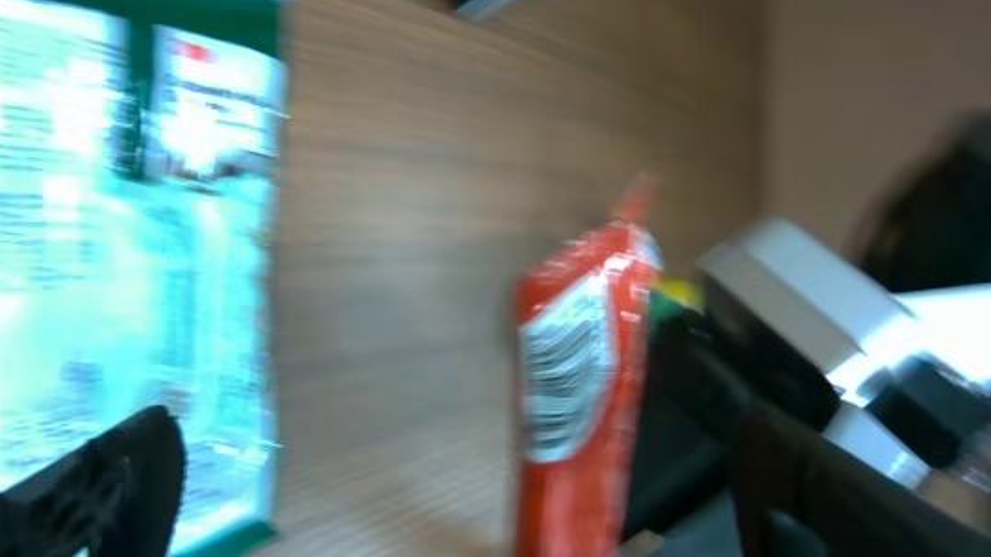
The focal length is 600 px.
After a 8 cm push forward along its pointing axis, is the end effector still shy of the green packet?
yes
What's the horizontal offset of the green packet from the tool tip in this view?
14.5 cm left
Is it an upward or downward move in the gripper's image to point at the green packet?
up
